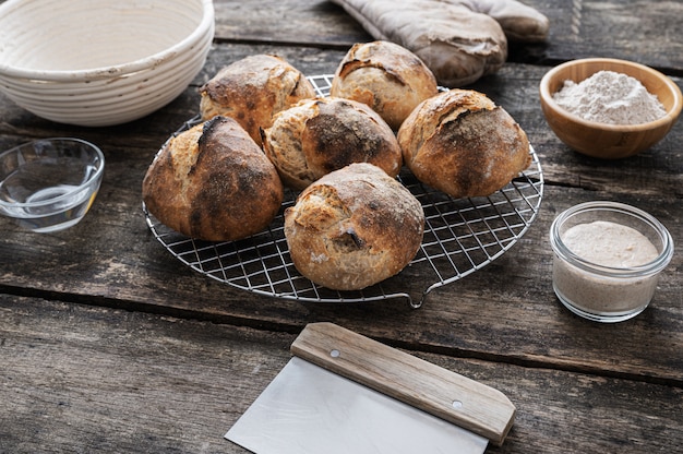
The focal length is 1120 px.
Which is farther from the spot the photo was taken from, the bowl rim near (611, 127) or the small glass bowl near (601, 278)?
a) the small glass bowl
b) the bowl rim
b
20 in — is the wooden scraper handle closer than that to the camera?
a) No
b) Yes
a
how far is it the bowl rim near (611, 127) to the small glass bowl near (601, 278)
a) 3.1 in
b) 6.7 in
b
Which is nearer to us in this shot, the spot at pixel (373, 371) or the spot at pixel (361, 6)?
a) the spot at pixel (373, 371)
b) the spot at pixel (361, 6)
a
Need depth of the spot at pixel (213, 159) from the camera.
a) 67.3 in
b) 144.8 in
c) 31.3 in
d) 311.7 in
c
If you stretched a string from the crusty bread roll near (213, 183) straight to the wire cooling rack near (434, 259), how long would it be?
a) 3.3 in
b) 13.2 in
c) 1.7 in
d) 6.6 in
d
